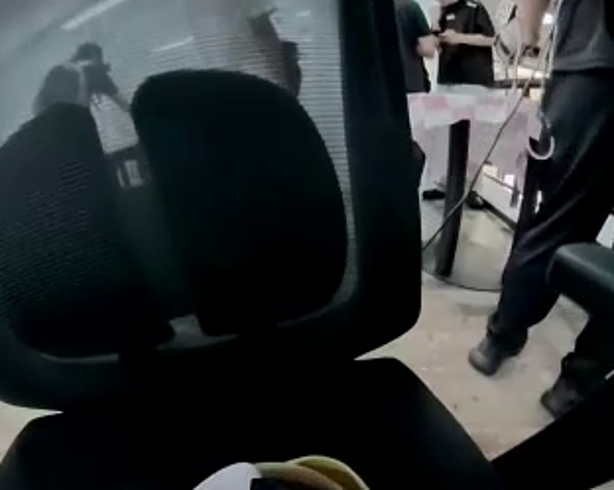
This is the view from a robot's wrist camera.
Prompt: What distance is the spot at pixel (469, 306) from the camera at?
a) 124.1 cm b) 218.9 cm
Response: a

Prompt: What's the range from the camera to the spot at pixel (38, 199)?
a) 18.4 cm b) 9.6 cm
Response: a

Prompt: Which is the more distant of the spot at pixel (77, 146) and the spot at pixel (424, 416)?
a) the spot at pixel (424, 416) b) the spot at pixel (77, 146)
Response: a

